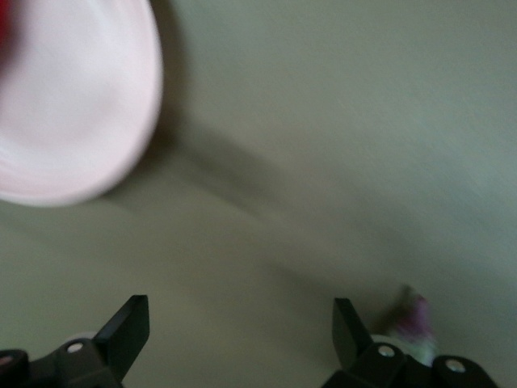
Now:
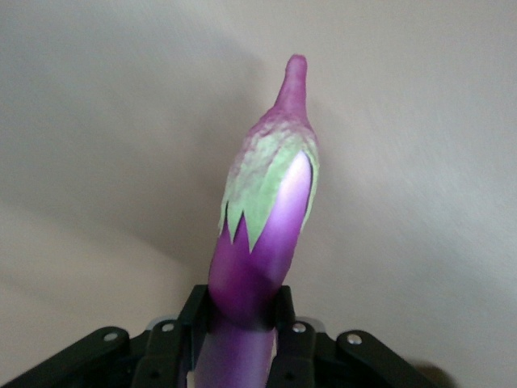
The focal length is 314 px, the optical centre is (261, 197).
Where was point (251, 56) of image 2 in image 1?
[390, 199]
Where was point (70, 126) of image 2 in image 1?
[247, 248]
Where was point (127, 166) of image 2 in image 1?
[288, 272]
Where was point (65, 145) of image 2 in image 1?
[242, 260]
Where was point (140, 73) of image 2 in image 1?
[303, 212]
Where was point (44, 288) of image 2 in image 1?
[218, 350]
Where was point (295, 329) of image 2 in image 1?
on the gripper
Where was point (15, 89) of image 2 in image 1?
[208, 225]
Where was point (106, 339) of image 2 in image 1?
on the gripper
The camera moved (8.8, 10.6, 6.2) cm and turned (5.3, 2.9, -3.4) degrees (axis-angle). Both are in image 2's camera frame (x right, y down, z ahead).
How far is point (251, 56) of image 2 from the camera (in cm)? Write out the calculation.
In image 1: (390, 199)
Lens distortion: small
Corrected for the turn = (390, 199) rotated by (-5.3, -2.9, 3.4) degrees = (371, 235)
Shift in y = 235 − 56 = 179 px
Pixels from centre = 235 − 197 = 38 px
Depth = (focal length × move down − pixels from centre × move ahead) / shift = (314 × 10.6 − 38 × 6.2) / 179 = (3328.4 − 235.6) / 179 = 3092.8 / 179 = 17.3 cm
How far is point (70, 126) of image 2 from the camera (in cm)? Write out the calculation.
In image 1: (247, 248)
Lens distortion: small
Corrected for the turn = (247, 248) rotated by (-5.3, -2.9, 3.4) degrees = (227, 277)
Shift in x = 227 − 70 = 157 px
Pixels from centre = 227 − 261 = -34 px
Depth = (focal length × move right − pixels from centre × move ahead) / shift = (314 × 8.8 − (-34) × 6.2) / 157 = (2763.2 − (-210.8)) / 157 = 2974 / 157 = 18.9 cm
